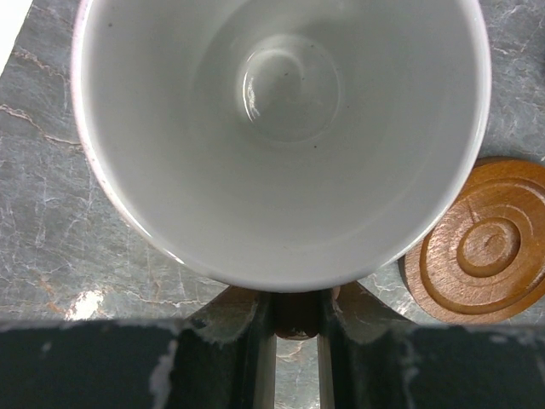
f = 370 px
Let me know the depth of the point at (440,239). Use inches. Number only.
8.1

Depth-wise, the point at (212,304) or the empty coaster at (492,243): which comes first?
point at (212,304)

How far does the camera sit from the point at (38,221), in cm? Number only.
20.3

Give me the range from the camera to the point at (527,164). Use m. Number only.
0.190

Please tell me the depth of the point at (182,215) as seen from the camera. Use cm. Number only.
8.7

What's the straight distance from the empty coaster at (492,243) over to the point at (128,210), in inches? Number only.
8.3

